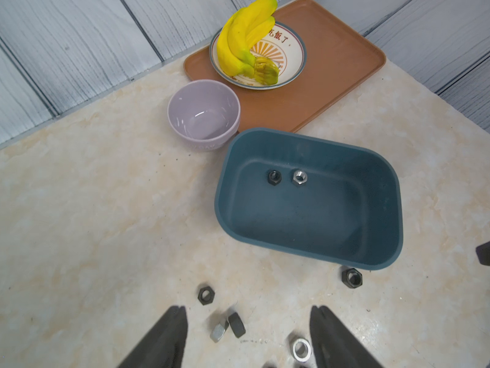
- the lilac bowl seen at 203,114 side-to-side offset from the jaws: 0.068 m to the left
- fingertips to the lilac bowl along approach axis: 0.323 m
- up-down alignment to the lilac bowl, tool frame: 0.040 m up
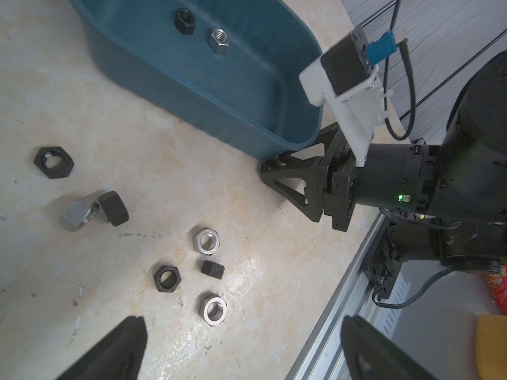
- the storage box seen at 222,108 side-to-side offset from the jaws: 0.012 m to the left
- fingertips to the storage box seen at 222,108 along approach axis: 0.128 m
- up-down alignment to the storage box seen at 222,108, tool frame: 0.071 m up
